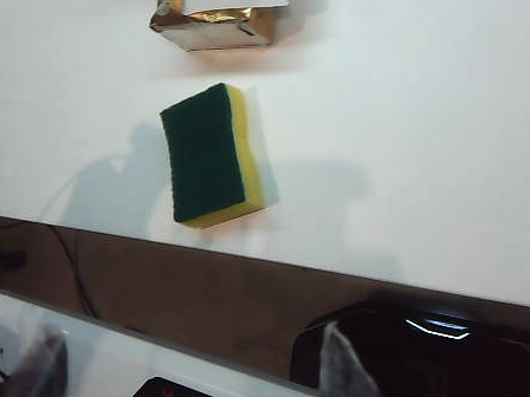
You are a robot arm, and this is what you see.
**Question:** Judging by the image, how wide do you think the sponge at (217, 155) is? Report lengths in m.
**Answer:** 0.074 m

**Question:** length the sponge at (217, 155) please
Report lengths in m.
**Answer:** 0.110 m

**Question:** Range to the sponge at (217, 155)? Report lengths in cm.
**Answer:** 42.9 cm

